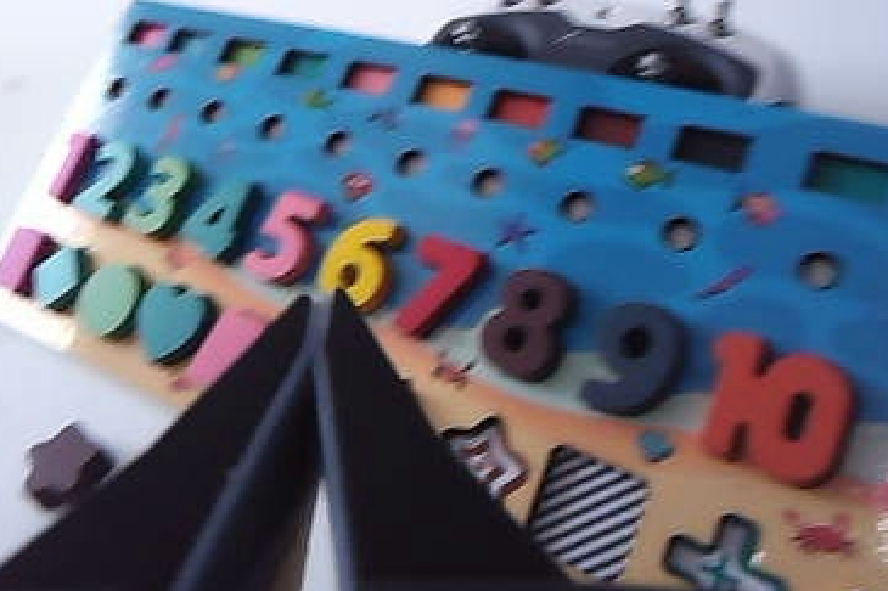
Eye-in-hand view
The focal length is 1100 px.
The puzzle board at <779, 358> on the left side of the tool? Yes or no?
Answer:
No.
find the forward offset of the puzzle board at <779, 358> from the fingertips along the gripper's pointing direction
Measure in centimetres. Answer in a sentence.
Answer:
Depth-wise, along the approach, the puzzle board at <779, 358> lies in front of the fingers by 15.9 cm.
